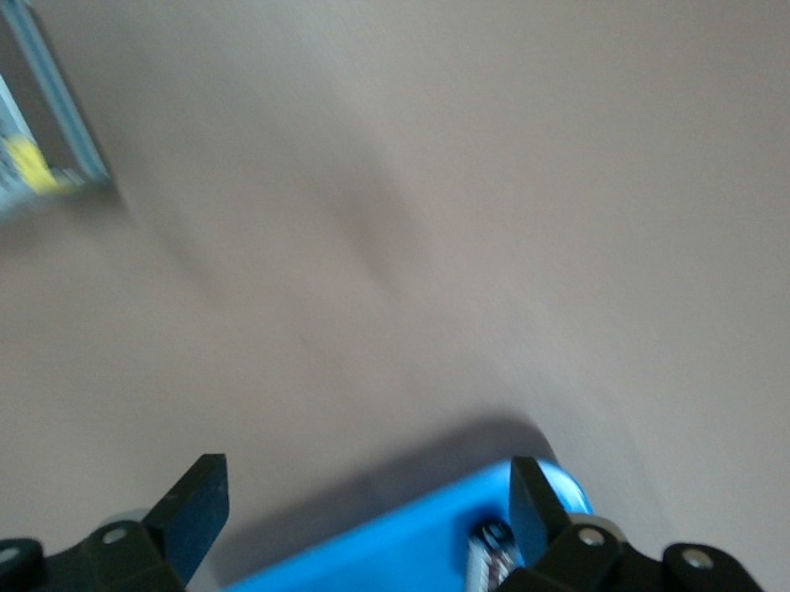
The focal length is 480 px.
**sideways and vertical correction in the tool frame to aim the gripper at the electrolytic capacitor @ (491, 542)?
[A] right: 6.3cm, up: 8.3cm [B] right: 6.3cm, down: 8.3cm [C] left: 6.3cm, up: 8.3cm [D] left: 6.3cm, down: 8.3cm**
B

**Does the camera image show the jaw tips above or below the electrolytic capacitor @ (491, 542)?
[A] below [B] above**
B

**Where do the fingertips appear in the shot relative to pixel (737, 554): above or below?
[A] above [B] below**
A

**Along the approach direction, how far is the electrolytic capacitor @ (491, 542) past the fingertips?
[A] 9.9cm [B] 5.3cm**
A

